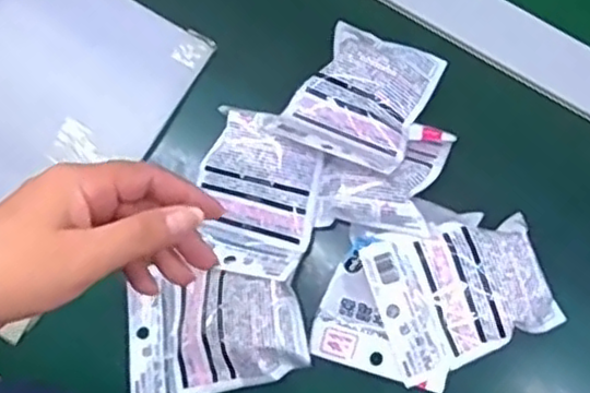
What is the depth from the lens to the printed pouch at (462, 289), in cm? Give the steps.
Edge pixels: (381, 321), (536, 256)
Real span across the line of sight ≈ 11.9 cm
Span in the image = √((536 - 381)² + (321 - 256)²) = 168 px
Focal length ≈ 710 px
Distance = focal length × real span / span in the image = 710 × 11.9 / 168 = 50.3 cm
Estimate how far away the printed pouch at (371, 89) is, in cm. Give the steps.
Edge pixels: (392, 42), (338, 157)
Real span across the line of sight ≈ 9.5 cm
Span in the image = √((392 - 338)² + (157 - 42)²) = 127 px
Distance = focal length × real span / span in the image = 710 × 9.5 / 127 = 53.1 cm
